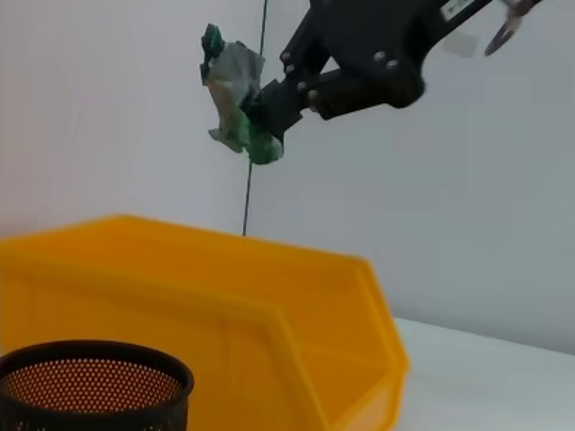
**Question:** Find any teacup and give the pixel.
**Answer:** teacup not visible

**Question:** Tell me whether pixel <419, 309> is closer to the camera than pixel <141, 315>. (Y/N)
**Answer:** N

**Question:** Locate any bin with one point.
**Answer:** <221, 357>

